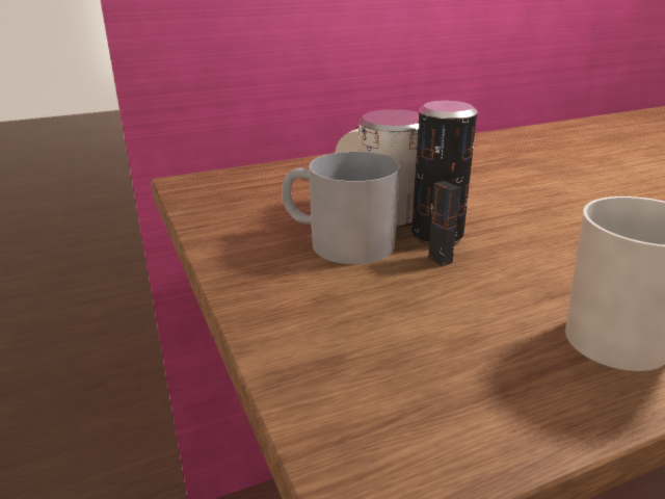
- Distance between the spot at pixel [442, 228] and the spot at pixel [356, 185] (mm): 88mm
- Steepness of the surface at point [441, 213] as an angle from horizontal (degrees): 90 deg
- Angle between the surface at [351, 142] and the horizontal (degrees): 90 deg
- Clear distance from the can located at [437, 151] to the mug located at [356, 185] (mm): 20mm
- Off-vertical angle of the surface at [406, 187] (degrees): 0 deg
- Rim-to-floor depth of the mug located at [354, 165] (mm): 76mm
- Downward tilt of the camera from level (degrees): 27 deg
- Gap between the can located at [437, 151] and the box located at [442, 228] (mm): 15mm
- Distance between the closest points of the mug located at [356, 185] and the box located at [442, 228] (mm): 34mm
